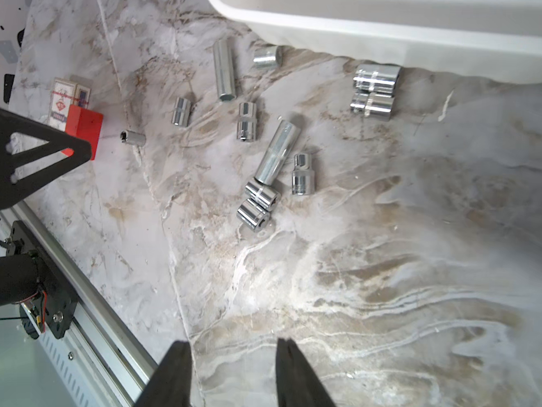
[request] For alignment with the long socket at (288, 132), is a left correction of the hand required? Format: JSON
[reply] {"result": false}
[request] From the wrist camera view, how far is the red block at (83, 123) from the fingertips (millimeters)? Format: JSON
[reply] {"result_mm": 337}
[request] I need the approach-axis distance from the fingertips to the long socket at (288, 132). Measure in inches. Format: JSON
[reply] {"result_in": 6}
